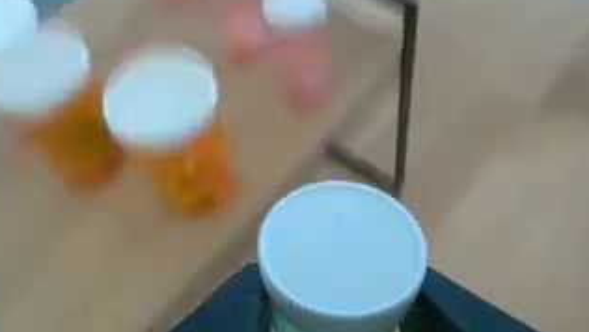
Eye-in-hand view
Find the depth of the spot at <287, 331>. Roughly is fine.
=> Looks like 10 cm.
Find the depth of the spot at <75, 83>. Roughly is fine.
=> Looks like 24 cm.
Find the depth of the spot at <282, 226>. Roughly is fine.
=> Looks like 10 cm.
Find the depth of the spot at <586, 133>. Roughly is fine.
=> Looks like 46 cm.
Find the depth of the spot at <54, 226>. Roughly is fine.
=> Looks like 28 cm.
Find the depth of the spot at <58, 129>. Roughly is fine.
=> Looks like 26 cm.
